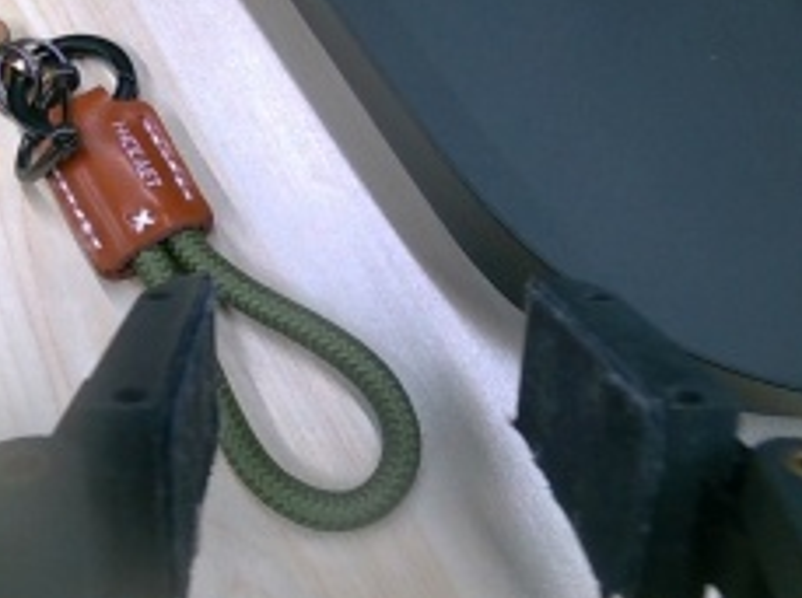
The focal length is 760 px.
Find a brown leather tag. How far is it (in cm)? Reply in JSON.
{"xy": [127, 190], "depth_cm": 14.8}
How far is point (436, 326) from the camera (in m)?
0.145
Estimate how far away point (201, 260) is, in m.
0.149
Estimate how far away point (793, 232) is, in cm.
14.0
